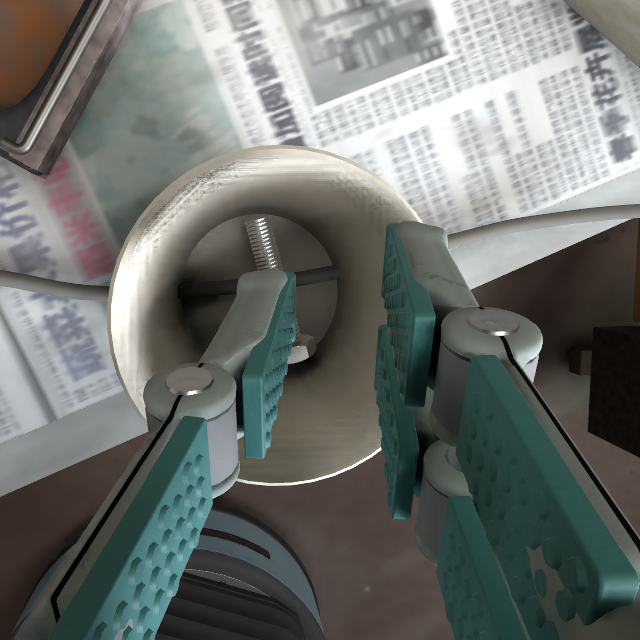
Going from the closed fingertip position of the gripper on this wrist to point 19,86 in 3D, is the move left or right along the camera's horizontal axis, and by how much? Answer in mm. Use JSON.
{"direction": "left", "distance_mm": 102}

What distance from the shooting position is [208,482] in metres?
0.094

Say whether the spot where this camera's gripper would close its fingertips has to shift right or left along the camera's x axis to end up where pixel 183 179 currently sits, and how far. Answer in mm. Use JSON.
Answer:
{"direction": "left", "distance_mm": 36}

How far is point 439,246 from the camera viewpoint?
123mm

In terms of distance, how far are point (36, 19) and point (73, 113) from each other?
1.54 inches

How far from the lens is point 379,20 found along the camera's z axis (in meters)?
0.240

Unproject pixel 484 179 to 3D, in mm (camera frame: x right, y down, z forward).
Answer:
(71, -61, 255)

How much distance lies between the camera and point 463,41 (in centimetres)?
24.7

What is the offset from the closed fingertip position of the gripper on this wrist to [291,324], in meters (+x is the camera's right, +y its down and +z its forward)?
(-0.010, -0.004, 0.013)

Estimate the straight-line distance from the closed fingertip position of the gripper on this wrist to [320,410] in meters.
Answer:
0.070

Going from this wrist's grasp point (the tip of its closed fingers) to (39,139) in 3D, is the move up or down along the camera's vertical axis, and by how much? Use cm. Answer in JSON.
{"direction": "up", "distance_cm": 6.8}

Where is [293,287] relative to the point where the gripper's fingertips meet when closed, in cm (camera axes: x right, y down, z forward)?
(-1.0, -1.2, 1.0)

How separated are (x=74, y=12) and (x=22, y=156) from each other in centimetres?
5.2

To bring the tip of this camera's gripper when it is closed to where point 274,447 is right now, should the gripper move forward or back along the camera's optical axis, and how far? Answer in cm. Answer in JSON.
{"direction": "forward", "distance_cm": 4.5}

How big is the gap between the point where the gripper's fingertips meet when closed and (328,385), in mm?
82

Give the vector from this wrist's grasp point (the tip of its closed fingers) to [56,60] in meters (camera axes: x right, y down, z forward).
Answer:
(-0.096, -0.096, 0.077)

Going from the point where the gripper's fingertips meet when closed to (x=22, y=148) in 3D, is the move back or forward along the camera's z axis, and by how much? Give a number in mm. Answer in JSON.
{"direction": "forward", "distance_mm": 75}

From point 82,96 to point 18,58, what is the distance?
34 millimetres

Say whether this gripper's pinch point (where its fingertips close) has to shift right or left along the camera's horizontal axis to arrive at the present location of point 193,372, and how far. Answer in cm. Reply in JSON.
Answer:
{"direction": "left", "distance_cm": 2.4}

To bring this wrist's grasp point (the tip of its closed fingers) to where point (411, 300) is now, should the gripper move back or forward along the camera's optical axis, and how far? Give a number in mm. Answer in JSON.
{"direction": "back", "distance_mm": 32}
